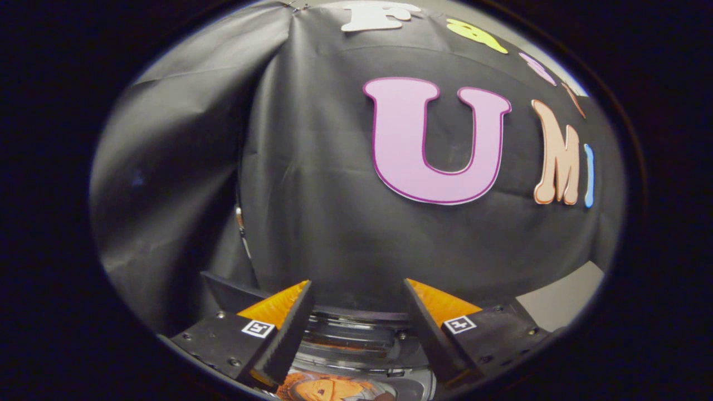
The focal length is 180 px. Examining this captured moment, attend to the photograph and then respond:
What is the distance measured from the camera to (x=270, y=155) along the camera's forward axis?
356 mm

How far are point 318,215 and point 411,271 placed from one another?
0.875ft

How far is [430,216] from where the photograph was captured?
368 millimetres

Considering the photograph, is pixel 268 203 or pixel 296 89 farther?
pixel 268 203

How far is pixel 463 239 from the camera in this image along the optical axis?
1.215 ft

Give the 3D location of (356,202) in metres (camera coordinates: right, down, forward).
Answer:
(-0.009, -0.013, 0.376)

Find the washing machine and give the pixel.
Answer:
(356, 345)

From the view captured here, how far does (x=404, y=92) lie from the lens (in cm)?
28.7

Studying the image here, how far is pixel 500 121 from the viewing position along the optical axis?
26.8 centimetres

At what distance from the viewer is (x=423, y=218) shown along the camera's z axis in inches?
14.61

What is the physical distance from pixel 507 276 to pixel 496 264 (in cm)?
9.0

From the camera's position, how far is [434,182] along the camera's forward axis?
0.343 metres

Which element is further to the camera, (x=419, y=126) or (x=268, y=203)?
(x=268, y=203)

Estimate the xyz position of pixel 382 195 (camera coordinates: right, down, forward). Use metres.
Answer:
(0.043, -0.028, 0.370)

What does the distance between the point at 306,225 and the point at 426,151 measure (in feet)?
1.058

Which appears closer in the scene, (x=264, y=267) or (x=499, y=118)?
(x=499, y=118)

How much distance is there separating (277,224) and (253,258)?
128 mm

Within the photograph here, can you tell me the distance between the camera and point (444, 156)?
326mm
